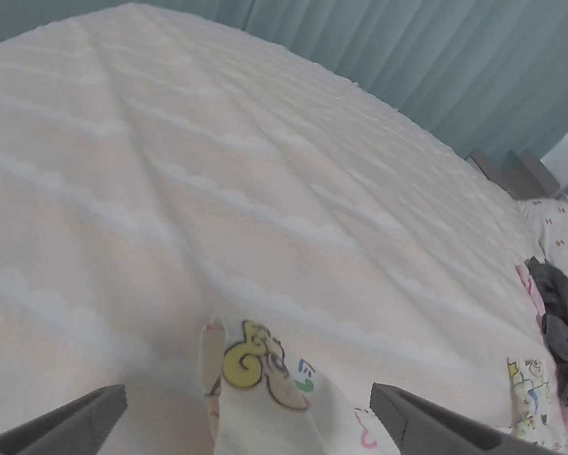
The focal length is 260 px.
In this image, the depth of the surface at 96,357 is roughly 10 cm.
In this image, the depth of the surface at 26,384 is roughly 7 cm.
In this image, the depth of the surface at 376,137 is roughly 50 cm.
